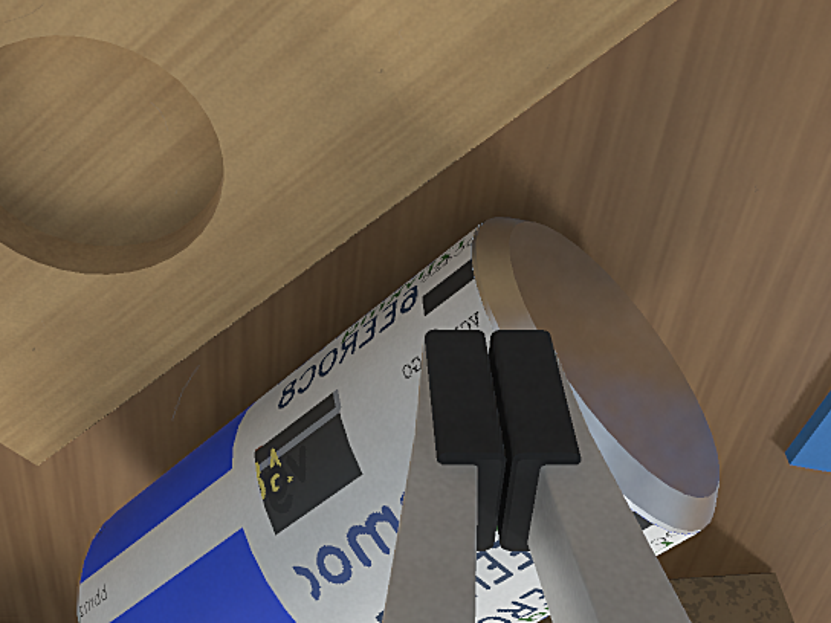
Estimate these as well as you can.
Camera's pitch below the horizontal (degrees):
49
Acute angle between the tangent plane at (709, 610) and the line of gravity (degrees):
0
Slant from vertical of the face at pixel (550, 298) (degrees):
0
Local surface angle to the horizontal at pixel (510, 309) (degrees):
75
